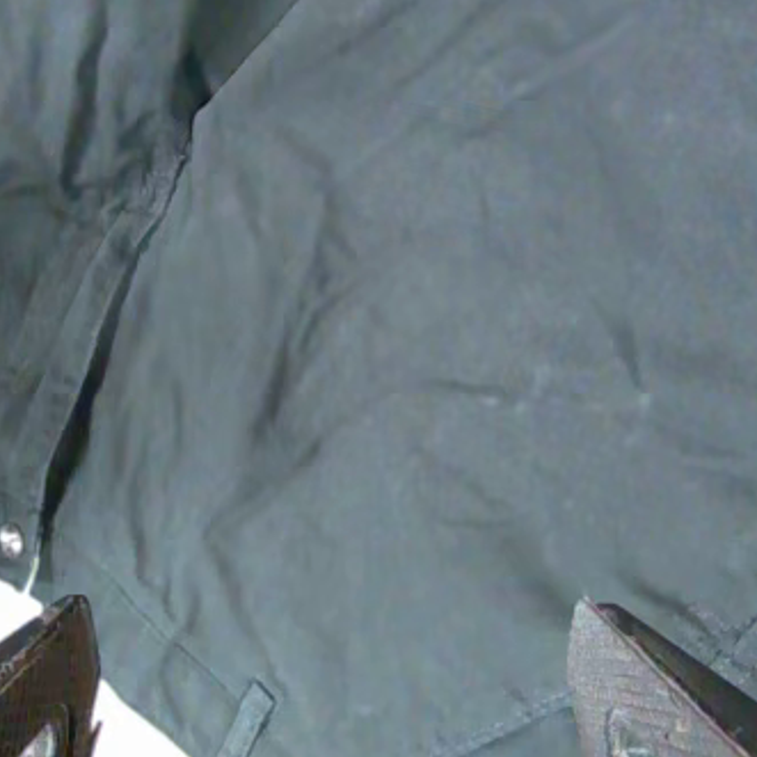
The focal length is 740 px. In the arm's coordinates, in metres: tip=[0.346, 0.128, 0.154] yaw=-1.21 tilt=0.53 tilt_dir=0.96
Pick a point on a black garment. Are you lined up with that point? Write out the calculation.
Black garment: pixel (465, 335)
Spot straight below the gripper: (508, 469)
Error right in the picture: about -0.015 m
Error up in the picture: about 0.046 m
Picture right, in the arm's axes = (cos(yaw), sin(yaw)) = (cos(-1.21), sin(-1.21)) = (0.353, -0.936)
Picture up, in the arm's axes = (-sin(yaw), cos(yaw)) = (0.936, 0.353)
Move = error right * picture right + error up * picture up = -0.015 * (0.353, -0.936) + 0.046 * (0.936, 0.353) = (0.038, 0.030) m
Goal = tip + move = (0.346, 0.128) + (0.038, 0.030) = (0.384, 0.158) m
Length of the move = sqrt(0.038^2 + 0.030^2) = 0.048 m
Lined up (within 0.02 m)? 0.048 >= 0.02, so no
